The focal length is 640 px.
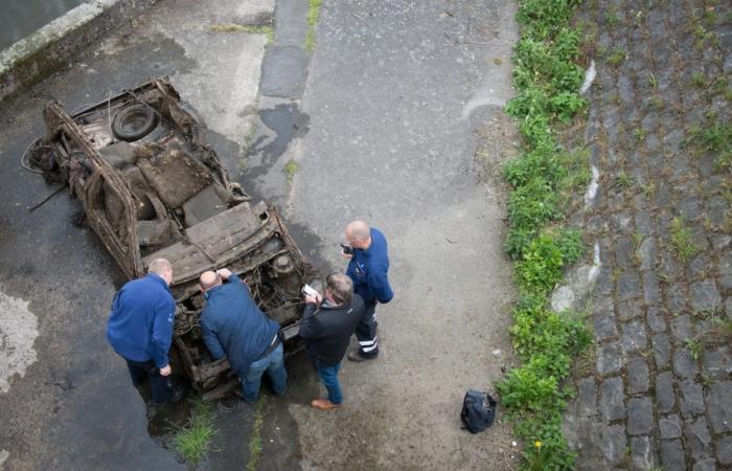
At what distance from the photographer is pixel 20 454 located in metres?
6.81

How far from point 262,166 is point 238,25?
3566 millimetres

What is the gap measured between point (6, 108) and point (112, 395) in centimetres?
548

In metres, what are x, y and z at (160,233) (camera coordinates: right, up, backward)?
(-2.34, 0.02, -7.32)

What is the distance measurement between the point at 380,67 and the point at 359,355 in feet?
18.2

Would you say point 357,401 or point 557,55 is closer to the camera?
point 357,401

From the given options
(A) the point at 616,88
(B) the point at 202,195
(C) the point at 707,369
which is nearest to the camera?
(C) the point at 707,369

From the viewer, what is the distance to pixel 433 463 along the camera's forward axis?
6.93 m

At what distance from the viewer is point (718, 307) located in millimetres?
6738

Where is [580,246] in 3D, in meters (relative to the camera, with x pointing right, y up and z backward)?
(2.78, -0.14, -8.33)

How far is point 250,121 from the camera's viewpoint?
33.3 ft

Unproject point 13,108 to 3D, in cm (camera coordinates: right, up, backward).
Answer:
(-555, 200, -1011)

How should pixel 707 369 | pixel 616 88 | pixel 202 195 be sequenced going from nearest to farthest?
1. pixel 707 369
2. pixel 202 195
3. pixel 616 88

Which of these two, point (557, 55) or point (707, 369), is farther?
point (557, 55)

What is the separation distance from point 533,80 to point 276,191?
4.81 metres

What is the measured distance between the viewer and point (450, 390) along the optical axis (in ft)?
24.5

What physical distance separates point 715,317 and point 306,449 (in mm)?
4531

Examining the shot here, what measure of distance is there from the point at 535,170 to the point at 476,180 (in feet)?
2.84

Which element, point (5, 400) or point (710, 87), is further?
point (710, 87)

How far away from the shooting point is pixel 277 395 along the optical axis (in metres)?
7.30

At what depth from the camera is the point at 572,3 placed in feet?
38.4

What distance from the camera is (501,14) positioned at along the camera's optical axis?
39.9ft

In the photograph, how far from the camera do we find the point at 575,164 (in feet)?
30.5
